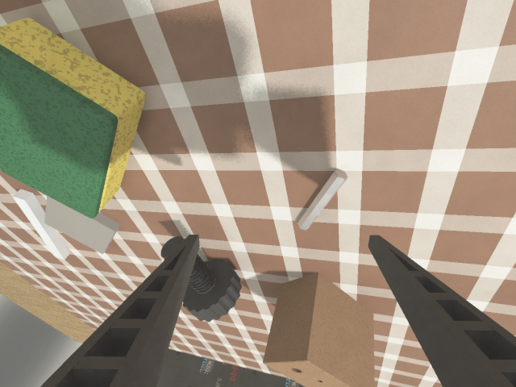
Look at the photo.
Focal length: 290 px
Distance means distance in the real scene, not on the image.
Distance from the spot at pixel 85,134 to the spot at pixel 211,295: 14 cm
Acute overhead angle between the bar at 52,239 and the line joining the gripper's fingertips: 80°
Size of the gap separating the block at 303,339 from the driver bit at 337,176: 6 cm
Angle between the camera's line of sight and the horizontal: 43°
